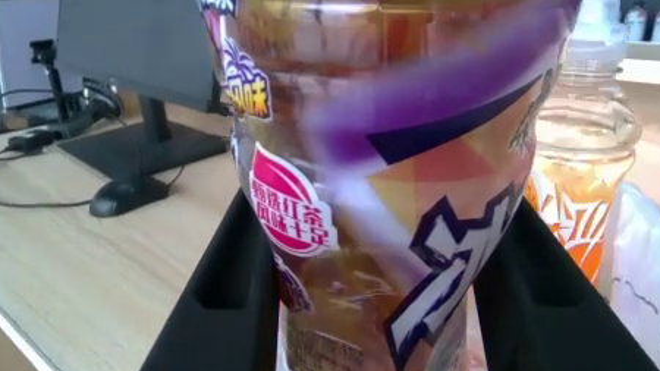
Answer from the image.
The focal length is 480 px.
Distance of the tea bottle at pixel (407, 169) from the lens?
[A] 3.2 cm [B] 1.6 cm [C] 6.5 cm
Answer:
C
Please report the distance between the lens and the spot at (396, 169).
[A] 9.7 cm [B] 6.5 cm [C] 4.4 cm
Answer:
B
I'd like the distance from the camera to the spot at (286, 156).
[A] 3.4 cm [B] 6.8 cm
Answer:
B
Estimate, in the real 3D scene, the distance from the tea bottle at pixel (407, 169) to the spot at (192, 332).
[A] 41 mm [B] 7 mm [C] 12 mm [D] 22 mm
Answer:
A
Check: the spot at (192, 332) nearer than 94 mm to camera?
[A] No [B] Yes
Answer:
B
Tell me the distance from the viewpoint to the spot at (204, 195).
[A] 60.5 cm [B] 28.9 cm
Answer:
A
